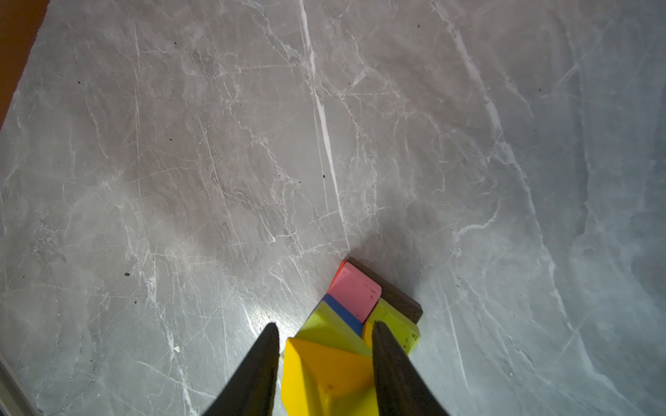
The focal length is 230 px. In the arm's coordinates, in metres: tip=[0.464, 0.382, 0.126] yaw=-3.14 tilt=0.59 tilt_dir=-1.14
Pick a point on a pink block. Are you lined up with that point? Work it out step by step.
Pink block: pixel (355, 289)
Where the gripper would land: (334, 314)
Gap right in the picture ≈ 0.005 m
Gap up in the picture ≈ 0.001 m
Picture right, in the arm's axes = (cos(yaw), sin(yaw)) = (cos(-3.14), sin(-3.14)) = (-1.000, -0.002)
Picture up, in the arm's axes = (-sin(yaw), cos(yaw)) = (0.002, -1.000)
Move = gap right × picture right + gap up × picture up = 0.005 × (-1.000, -0.002) + 0.001 × (0.002, -1.000) = (-0.005, -0.001) m
Target = tip + move = (0.464, 0.382) + (-0.005, -0.001) = (0.459, 0.381) m
Length of the move = √((-0.005)² + (-0.001)²) = 0.005 m
Lined up (within 0.02 m)? 0.005 < 0.02, so yes
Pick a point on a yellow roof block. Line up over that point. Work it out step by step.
Yellow roof block: pixel (403, 328)
Where the gripper would land: (334, 314)
Gap right in the picture ≈ 0.035 m
Gap up in the picture ≈ -0.019 m
Picture right, in the arm's axes = (cos(yaw), sin(yaw)) = (cos(-3.14), sin(-3.14)) = (-1.000, -0.002)
Picture up, in the arm's axes = (-sin(yaw), cos(yaw)) = (0.002, -1.000)
Move = gap right × picture right + gap up × picture up = 0.035 × (-1.000, -0.002) + (-0.019) × (0.002, -1.000) = (-0.035, 0.019) m
Target = tip + move = (0.464, 0.382) + (-0.035, 0.019) = (0.429, 0.401) m
Length of the move = √((-0.035)² + 0.019²) = 0.040 m
Lined up before moving (within 0.02 m)? 0.040 ≥ 0.02, so no
